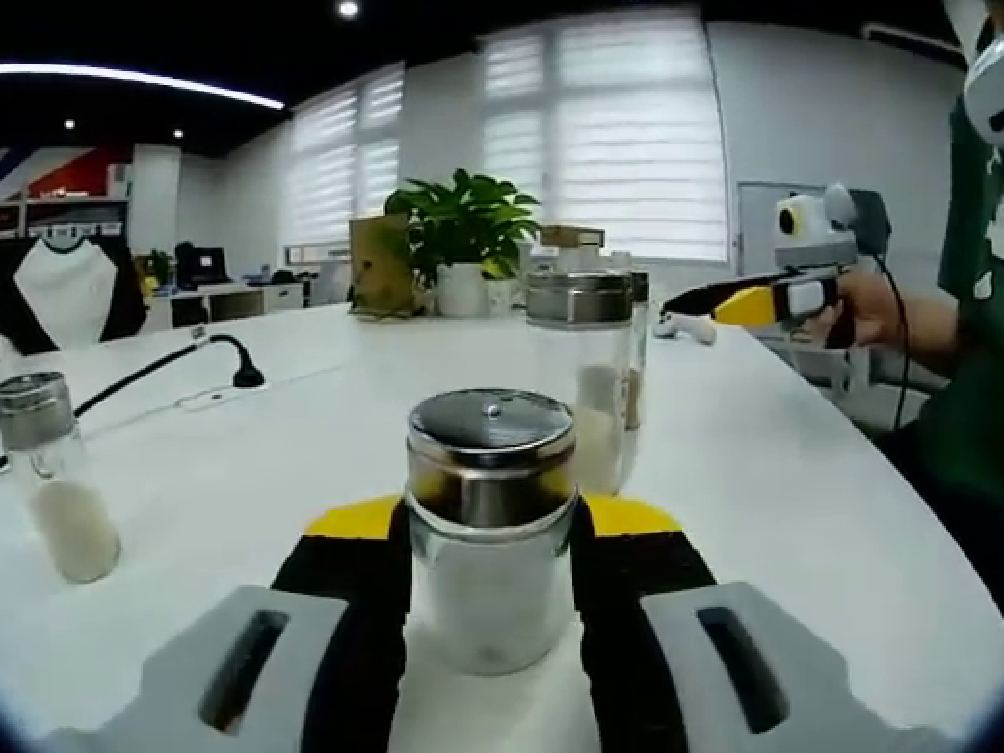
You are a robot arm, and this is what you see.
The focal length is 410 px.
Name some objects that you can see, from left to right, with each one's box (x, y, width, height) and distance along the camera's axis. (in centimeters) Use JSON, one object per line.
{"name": "green potted plant", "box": [146, 250, 26, 35], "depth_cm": 214.5}
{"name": "black computer monitor", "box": [181, 247, 46, 38], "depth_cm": 255.3}
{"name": "white window blind", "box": [283, 65, 120, 182], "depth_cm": 325.6}
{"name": "brown cardboard box", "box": [349, 214, 67, 102], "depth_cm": 92.3}
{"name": "green potted plant", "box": [385, 169, 153, 147], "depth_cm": 90.0}
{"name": "white window blind", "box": [484, 12, 244, 250], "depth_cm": 222.3}

